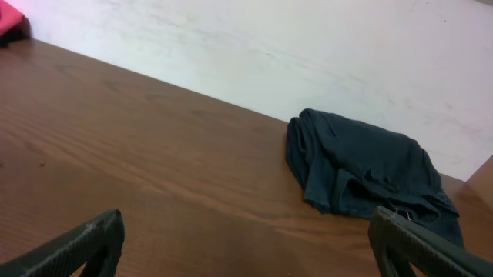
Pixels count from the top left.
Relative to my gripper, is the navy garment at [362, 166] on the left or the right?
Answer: Looks like right.
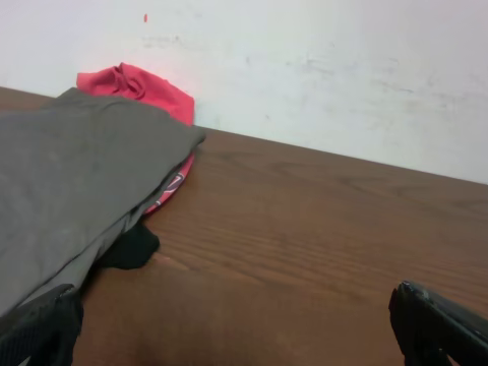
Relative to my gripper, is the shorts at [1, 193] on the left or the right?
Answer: Looks like left.
